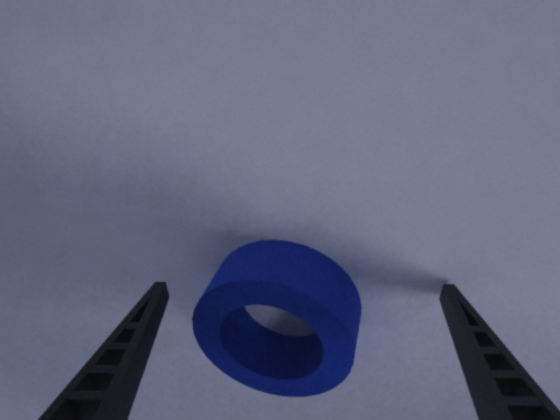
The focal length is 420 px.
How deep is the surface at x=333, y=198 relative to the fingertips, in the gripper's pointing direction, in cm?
0.9 cm

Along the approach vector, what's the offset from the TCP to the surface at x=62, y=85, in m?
0.025 m

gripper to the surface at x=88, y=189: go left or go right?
left

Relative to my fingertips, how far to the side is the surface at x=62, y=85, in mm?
64 mm left

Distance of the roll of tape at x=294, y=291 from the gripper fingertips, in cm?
1.1 cm

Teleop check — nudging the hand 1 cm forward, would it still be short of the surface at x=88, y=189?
yep

